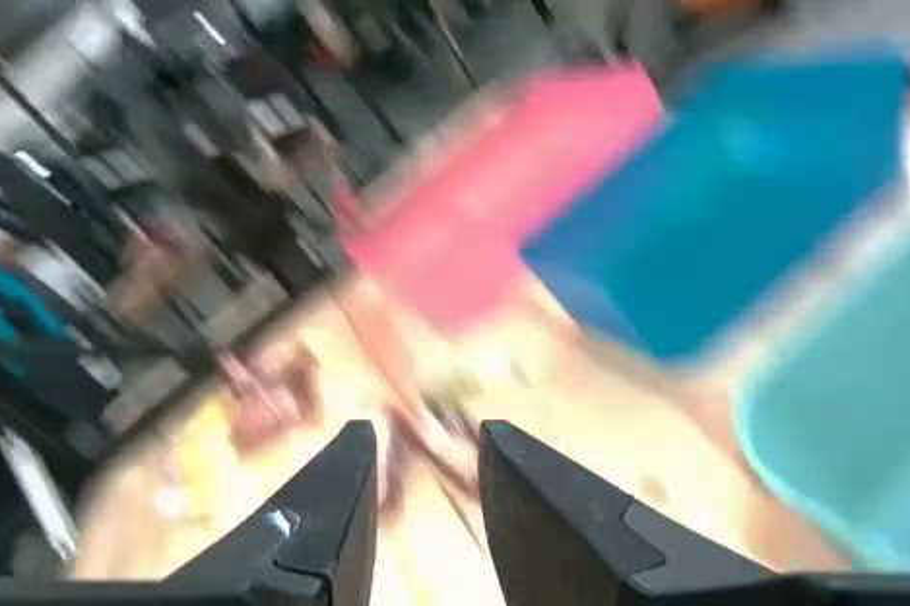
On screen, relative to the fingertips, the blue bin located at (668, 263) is higher.
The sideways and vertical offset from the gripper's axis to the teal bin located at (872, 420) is 15.4 cm to the right and 4.2 cm down.
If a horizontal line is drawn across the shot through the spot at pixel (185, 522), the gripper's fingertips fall above it.
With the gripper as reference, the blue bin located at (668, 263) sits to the right.
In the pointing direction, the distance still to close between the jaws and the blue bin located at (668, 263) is 18.9 cm.
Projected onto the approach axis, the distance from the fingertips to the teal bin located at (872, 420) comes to 9.4 cm.
